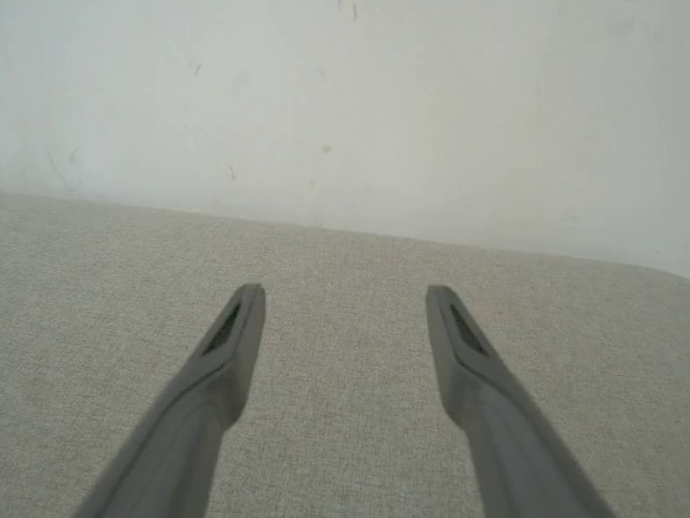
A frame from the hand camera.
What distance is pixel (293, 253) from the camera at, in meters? The depth is 0.387 meters.
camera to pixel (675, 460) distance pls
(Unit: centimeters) It's about 24.2 centimeters away.
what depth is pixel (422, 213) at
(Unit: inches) Roughly 21.4 inches.
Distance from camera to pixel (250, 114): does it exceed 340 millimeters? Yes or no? yes
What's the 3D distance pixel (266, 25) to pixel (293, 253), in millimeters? ~248 millimeters
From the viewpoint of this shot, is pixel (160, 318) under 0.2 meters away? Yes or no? no
